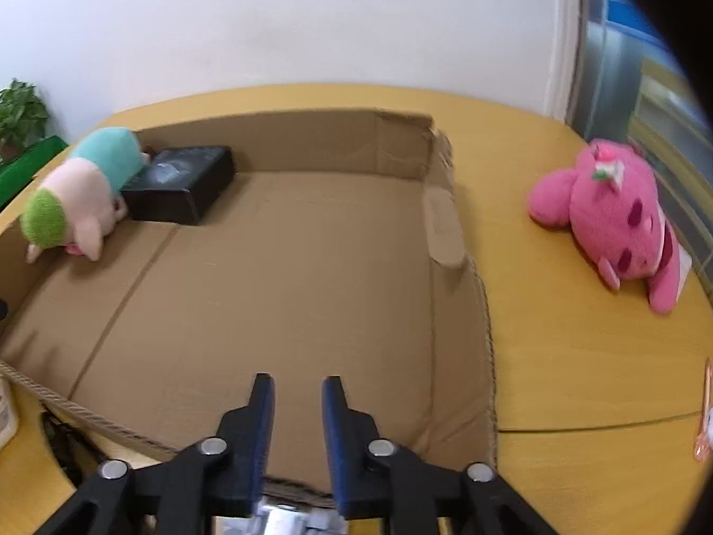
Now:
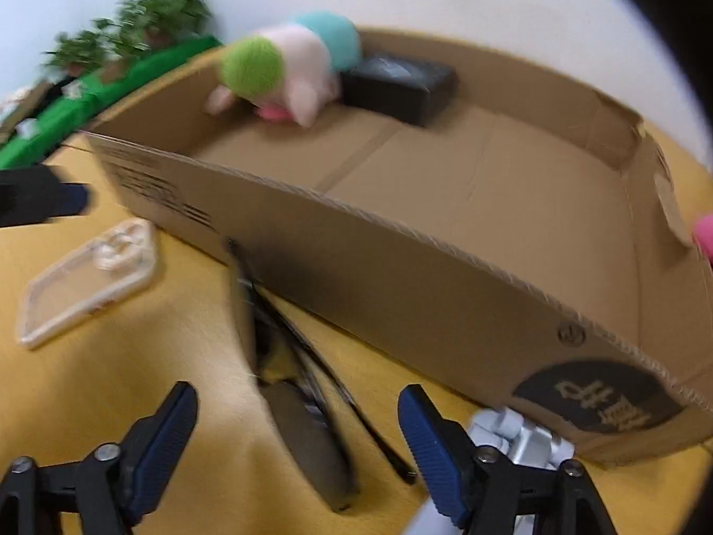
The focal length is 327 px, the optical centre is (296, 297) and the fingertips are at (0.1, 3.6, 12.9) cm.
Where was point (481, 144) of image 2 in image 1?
[253, 219]
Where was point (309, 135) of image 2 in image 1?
[104, 265]
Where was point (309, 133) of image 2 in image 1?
[104, 262]
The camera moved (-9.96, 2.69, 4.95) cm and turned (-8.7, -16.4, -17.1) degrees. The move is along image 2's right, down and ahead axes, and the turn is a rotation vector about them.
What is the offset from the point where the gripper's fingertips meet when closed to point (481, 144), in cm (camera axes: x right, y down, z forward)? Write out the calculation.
In image 1: (253, 219)
Lens distortion: too large to triangulate
Depth by eye: about 23.4 cm
Right of the camera: about 16.5 cm
Down from the camera: about -13.7 cm
Offset = (right, down, depth) - fingertips = (16.5, -13.7, 23.4) - (0.1, 3.6, 12.9) = (16.4, -17.3, 10.5) cm
Would the fingertips close on that exact spot? no
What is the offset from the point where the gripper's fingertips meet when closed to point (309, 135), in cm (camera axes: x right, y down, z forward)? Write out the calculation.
In image 1: (104, 265)
Lens distortion: too large to triangulate
Depth by eye: about 28.0 cm
Right of the camera: about 1.2 cm
Down from the camera: about -15.2 cm
Offset = (right, down, depth) - fingertips = (1.2, -15.2, 28.0) - (0.1, 3.6, 12.9) = (1.1, -18.8, 15.1) cm
Would the fingertips close on that exact spot? no
